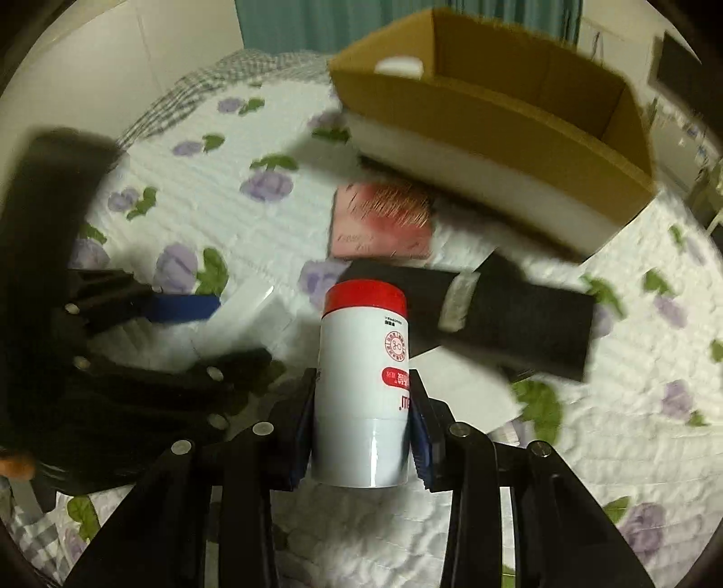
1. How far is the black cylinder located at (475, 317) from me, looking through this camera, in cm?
11.0 cm
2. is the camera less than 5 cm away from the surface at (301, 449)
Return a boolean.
false
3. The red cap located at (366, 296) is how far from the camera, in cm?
10.2 cm
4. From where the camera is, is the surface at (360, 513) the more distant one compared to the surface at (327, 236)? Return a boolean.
false
